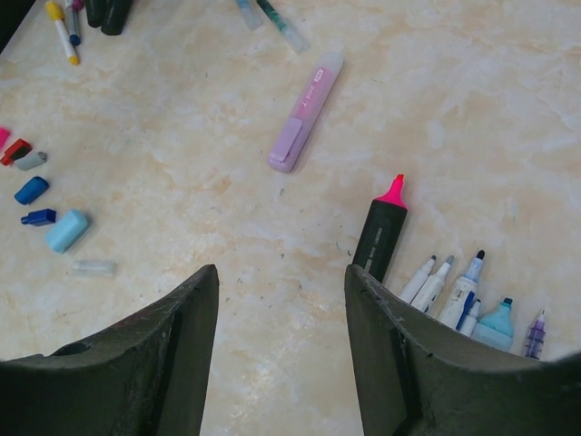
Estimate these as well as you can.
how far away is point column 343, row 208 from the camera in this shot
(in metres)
0.320 meters

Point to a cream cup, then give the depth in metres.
I can't spot any cream cup.

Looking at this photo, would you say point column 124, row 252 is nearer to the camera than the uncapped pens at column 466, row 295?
Nope

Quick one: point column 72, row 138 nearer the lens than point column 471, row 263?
Nope

